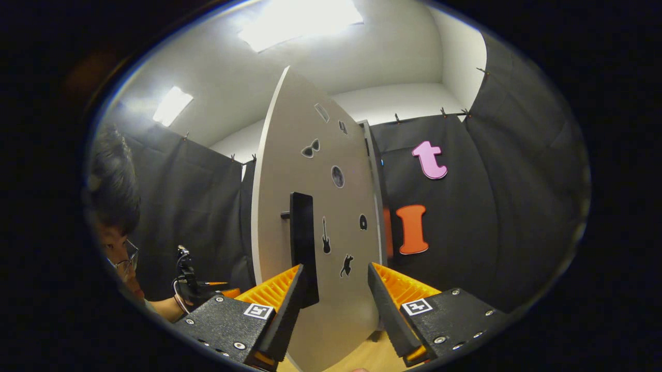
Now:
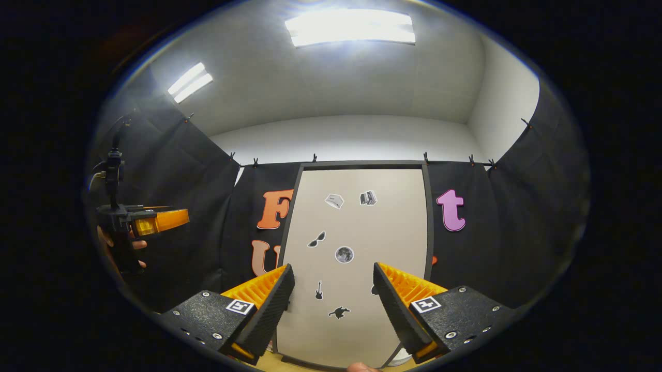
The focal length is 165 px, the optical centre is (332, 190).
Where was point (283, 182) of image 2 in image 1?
hidden
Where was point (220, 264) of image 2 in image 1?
[241, 254]
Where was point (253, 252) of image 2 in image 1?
hidden
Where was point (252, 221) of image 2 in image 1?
hidden
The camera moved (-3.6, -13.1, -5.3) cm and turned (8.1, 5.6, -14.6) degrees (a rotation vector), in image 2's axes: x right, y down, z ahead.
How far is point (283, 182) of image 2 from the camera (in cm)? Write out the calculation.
Match in image 1: hidden, so can't triangulate
Depth ≈ 90.3 cm
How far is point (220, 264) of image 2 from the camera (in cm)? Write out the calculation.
Match in image 1: (241, 254)
Lens distortion: too large to triangulate
Depth ≈ 74.4 cm
